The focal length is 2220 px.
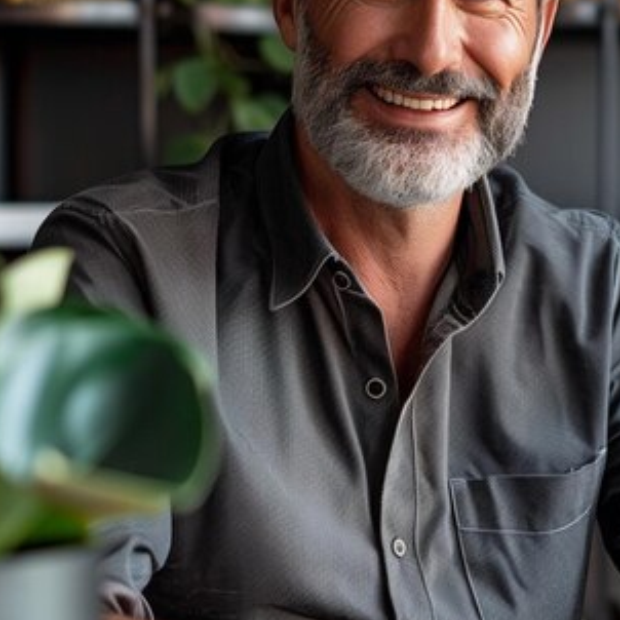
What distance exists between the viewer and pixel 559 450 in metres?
1.83

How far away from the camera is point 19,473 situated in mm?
859

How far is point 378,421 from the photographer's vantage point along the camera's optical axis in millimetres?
1796

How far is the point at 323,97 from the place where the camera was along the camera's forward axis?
196 centimetres

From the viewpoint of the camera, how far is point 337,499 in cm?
176

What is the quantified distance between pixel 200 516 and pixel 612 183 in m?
1.45

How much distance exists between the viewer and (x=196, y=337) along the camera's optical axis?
1.76 meters

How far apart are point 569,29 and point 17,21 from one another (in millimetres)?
781

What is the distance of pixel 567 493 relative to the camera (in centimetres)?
182

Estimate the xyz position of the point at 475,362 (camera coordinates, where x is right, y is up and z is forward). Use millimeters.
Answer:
(137, -43, 1842)

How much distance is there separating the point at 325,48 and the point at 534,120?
141 cm

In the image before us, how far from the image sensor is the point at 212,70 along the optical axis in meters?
3.01

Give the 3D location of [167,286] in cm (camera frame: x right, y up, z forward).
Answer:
(-11, 2, 176)

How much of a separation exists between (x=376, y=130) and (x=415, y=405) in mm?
258

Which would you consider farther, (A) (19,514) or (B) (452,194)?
(B) (452,194)

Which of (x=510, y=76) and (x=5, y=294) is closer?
(x=5, y=294)

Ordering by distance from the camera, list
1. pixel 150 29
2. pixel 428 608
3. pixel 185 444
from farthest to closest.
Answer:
pixel 150 29, pixel 428 608, pixel 185 444

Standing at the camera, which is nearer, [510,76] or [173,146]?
[510,76]

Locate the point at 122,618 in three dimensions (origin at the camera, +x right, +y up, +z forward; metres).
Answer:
(-0.11, -0.18, 1.35)

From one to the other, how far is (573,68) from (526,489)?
165 cm

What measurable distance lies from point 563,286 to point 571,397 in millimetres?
102

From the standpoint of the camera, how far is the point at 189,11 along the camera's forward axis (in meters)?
2.97

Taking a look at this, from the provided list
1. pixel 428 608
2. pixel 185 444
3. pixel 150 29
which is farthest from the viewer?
pixel 150 29
